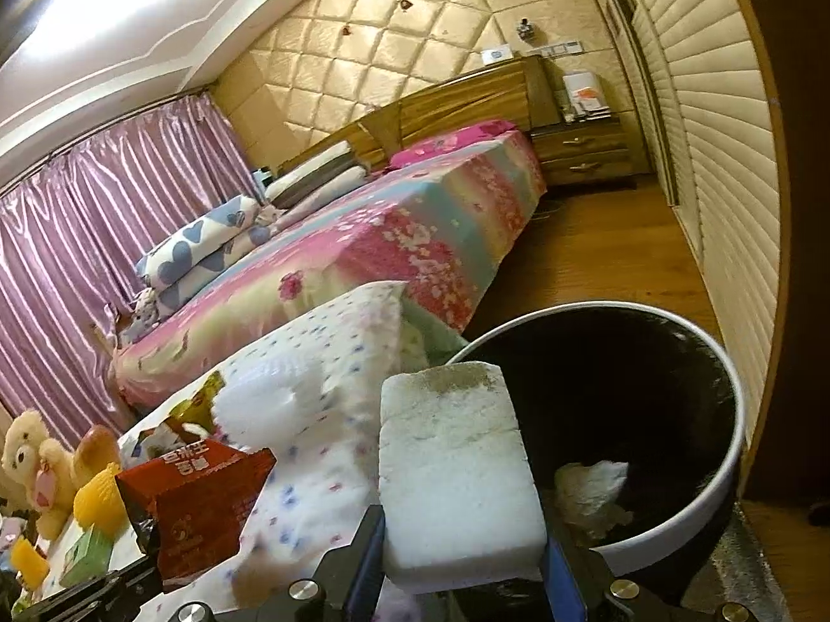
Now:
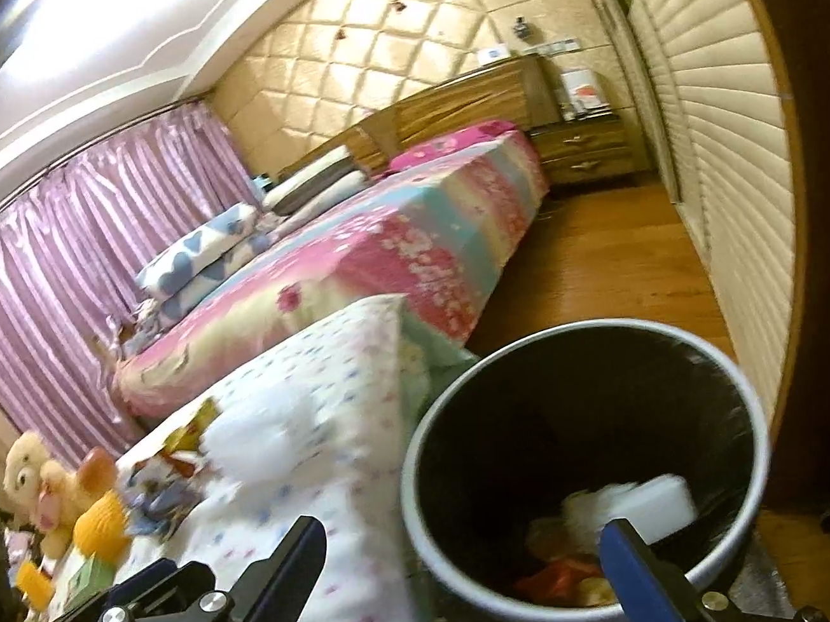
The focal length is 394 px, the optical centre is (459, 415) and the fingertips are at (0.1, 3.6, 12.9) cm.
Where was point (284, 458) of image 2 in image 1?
[292, 419]
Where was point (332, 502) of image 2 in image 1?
[337, 459]
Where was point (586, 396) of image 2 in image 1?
[578, 373]
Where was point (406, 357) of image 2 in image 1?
[407, 339]
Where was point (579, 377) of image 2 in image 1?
[572, 353]
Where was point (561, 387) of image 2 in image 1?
[555, 363]
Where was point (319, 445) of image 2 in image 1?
[325, 410]
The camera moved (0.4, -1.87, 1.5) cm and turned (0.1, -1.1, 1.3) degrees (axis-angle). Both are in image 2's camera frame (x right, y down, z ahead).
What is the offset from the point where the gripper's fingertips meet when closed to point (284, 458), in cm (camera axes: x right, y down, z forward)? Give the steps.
In image 1: (292, 419)
Lens distortion: small
Corrected for the turn = (292, 419) rotated by (-0.1, 1.1, -1.3) degrees = (301, 423)
Parallax in y = 423 − 458 = -35 px
Pixels from centre = 423 − 415 = 8 px
Depth = (focal length × move down − pixels from centre × move ahead) / parallax = (394 × (-1.87) − 8 × 1.5) / (-35) = (-736.78 − 12) / (-35) = -748.78 / (-35) = 21.4 cm
Right of the camera ≈ -10.3 cm
Down from the camera ≈ 2.5 cm
From the fingertips = (right, down, depth) − fingertips = (-10.3, 2.5, 21.4) − (0.1, 3.6, 12.9) = (-10.4, -1.1, 8.5) cm
Between the fingers? no
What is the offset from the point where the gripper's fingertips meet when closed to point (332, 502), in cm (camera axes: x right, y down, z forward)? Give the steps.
In image 1: (337, 459)
Lens distortion: small
Corrected for the turn = (337, 459) rotated by (-0.1, 1.1, -1.3) degrees = (346, 462)
Parallax in y = 462 − 502 = -40 px
Pixels from centre = 462 − 415 = 47 px
Depth = (focal length × move down − pixels from centre × move ahead) / parallax = (394 × (-1.87) − 47 × 1.5) / (-40) = (-736.78 − 70.5) / (-40) = -807.28 / (-40) = 20.2 cm
Right of the camera ≈ -6.9 cm
Down from the camera ≈ 4.7 cm
From the fingertips = (right, down, depth) − fingertips = (-6.9, 4.7, 20.2) − (0.1, 3.6, 12.9) = (-7.0, 1.1, 7.3) cm
Between the fingers? no
